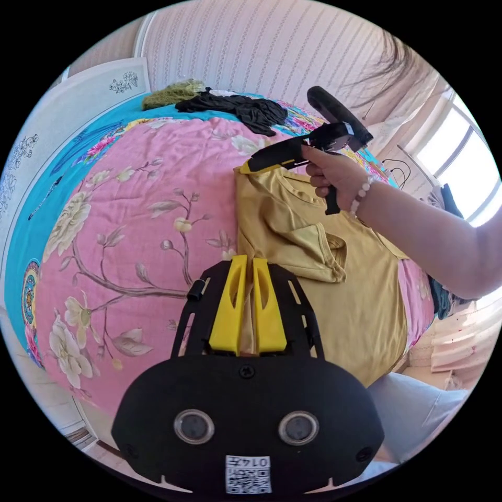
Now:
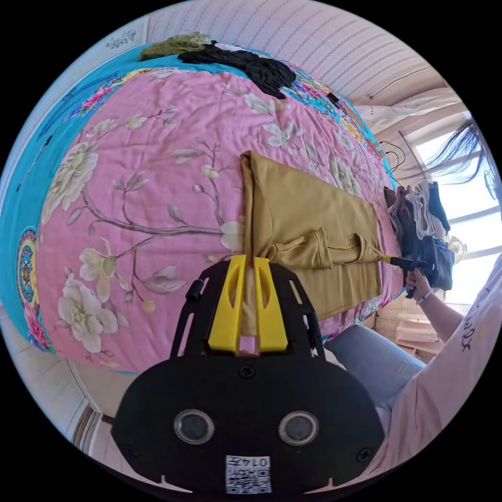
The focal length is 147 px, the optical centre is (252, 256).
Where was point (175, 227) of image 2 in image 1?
[142, 287]
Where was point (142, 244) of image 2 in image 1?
[112, 303]
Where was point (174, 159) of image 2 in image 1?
[150, 213]
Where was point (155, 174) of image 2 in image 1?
[132, 229]
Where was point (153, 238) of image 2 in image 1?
[122, 297]
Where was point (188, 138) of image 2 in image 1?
[167, 190]
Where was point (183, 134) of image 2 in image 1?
[163, 186]
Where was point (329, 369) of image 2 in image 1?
on the gripper
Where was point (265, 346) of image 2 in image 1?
on the gripper
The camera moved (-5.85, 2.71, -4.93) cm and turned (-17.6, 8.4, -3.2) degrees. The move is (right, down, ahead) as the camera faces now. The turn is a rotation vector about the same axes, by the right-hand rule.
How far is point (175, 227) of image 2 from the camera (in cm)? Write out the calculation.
Match in image 1: (142, 287)
Lens distortion: too large to triangulate
Depth ≈ 18.9 cm
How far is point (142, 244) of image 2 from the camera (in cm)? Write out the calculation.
Match in image 1: (112, 303)
Lens distortion: too large to triangulate
Depth ≈ 16.8 cm
